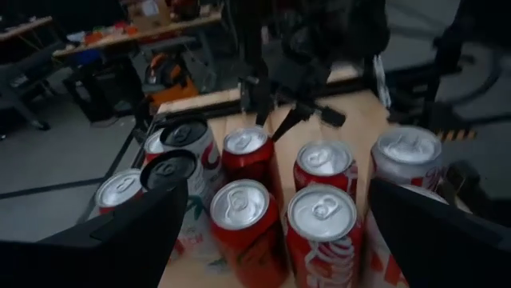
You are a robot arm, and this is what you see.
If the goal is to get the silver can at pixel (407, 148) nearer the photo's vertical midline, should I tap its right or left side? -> Right
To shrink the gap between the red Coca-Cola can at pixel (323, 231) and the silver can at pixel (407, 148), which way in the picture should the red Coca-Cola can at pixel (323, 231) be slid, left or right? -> Right
